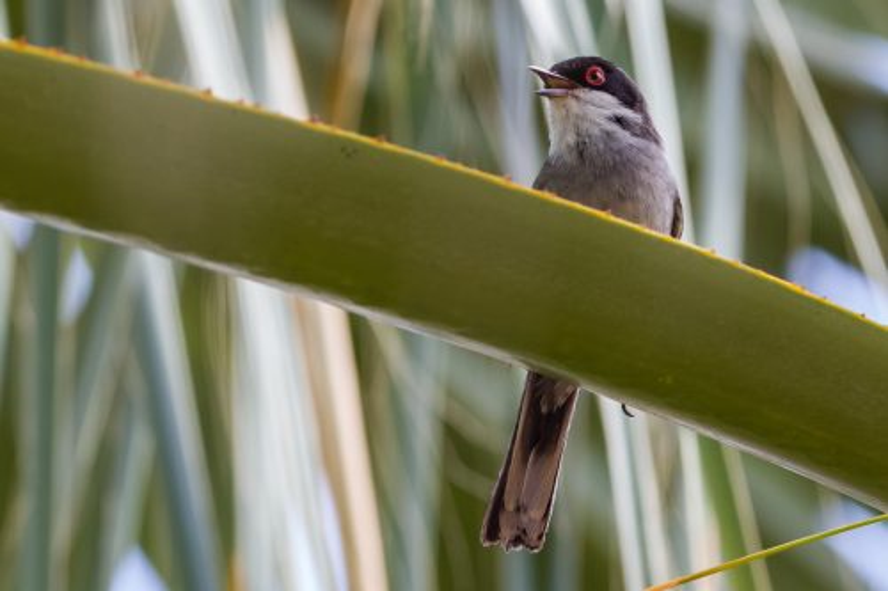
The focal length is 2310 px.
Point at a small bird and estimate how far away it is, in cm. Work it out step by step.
Location: (613, 185)
Edges: (517, 547), (617, 68)
Span in pixels = √((617 − 517)² + (547 − 68)²) = 489 px
Real span ≈ 13.0 cm
Distance = focal length × real span / span in pixels = 2310 × 13.0 / 489 = 61.4 cm
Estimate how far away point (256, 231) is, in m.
0.347
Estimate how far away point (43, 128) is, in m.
0.344
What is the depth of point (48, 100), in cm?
34.4
